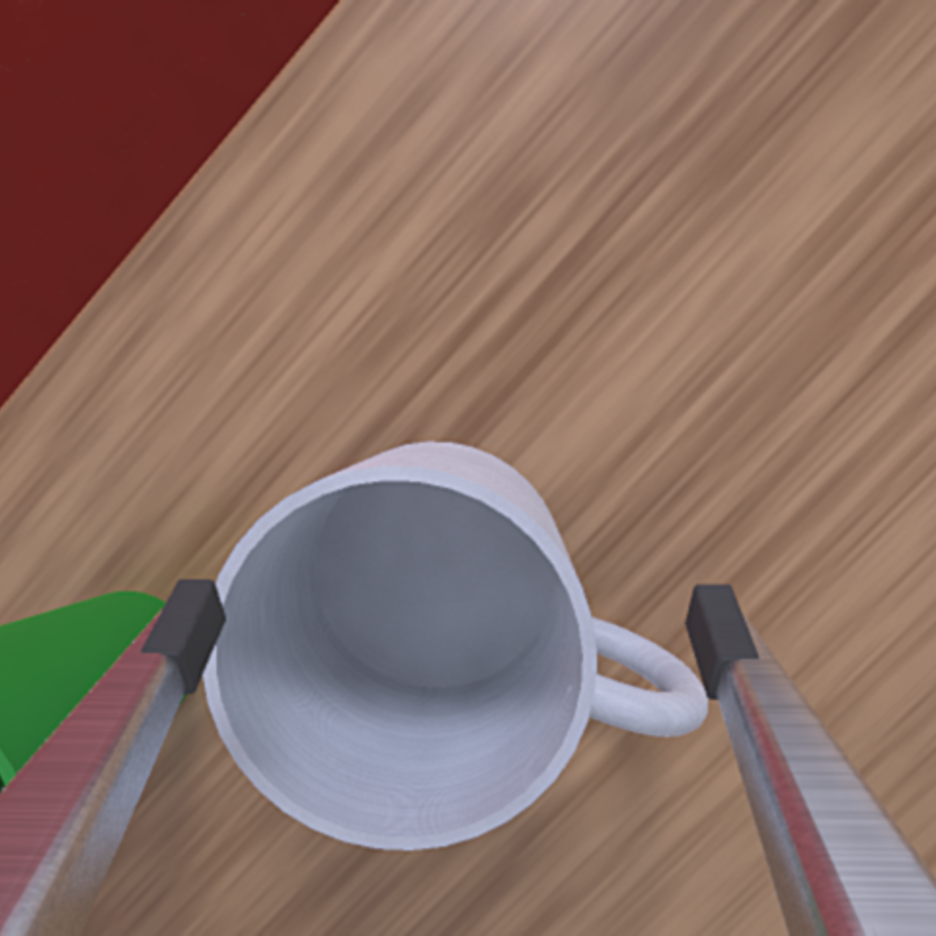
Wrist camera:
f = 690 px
Question: left/right distance from the fingertips to the spot at pixel x=496, y=238
Answer: Right by 0.7 centimeters.

Question: So is the mug located at x=420, y=652 left of the fingers, or right of them?
Answer: Left.

Question: Please report the distance between the fingertips and the spot at pixel x=482, y=919.
Answer: Around 17.8 centimeters.

